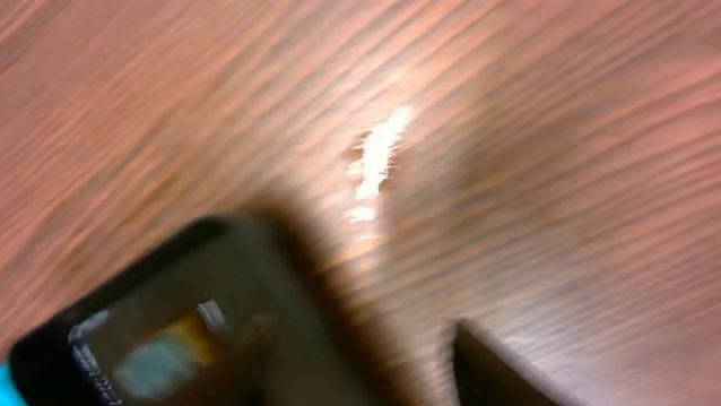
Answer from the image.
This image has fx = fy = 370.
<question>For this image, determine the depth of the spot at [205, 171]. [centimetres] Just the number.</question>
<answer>20.6</answer>
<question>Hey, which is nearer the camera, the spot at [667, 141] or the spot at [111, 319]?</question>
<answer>spot at [667, 141]</answer>
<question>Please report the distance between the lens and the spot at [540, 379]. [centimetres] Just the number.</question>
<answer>19.3</answer>
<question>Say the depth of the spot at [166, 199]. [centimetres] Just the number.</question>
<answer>21.5</answer>
